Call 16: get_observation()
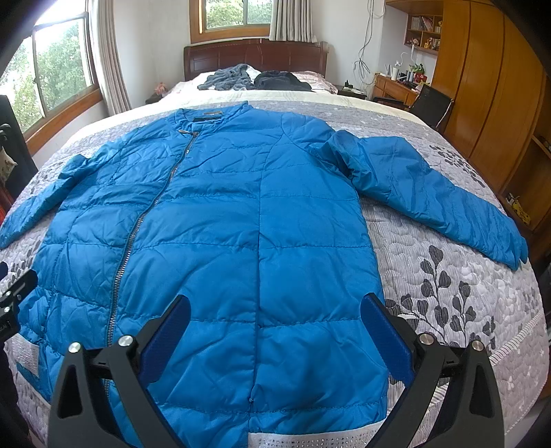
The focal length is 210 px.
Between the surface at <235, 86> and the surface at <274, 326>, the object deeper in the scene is the surface at <235, 86>.
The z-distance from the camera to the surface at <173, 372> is 11.3 cm.
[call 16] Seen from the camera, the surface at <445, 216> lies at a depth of 22.8 cm.
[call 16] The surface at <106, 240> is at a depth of 17.7 cm.
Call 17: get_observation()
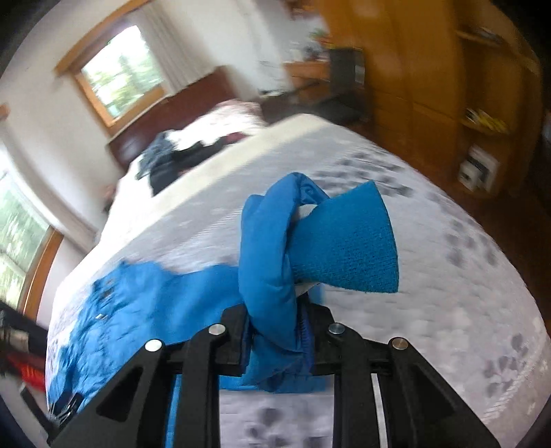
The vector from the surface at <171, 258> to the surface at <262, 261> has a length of 36.8 cm.
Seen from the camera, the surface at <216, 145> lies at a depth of 100.4 cm.
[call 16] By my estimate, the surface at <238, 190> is 23.2 cm from the camera.
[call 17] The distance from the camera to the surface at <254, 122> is 165.5 cm.
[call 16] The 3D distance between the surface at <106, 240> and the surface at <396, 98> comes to 271.6 cm.
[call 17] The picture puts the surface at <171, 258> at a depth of 38.9 cm.
